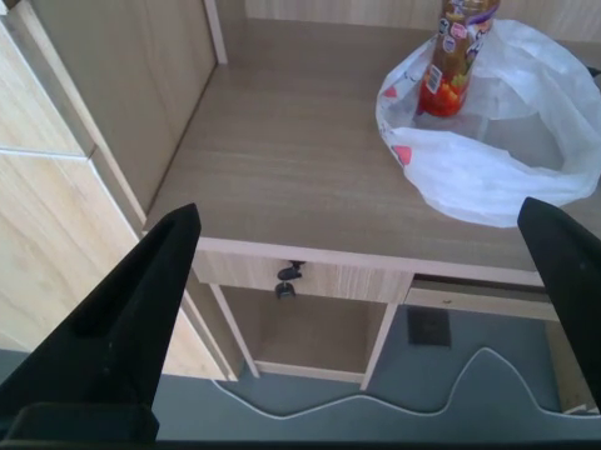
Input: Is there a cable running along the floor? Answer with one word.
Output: Yes
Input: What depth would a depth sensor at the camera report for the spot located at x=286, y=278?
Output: 50.5 centimetres from the camera.
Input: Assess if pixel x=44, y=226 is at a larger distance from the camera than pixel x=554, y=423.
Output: no
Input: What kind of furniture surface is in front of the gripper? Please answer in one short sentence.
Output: It is a wooden desk with a brown wood-grain top.
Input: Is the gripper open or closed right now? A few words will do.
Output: It is open.
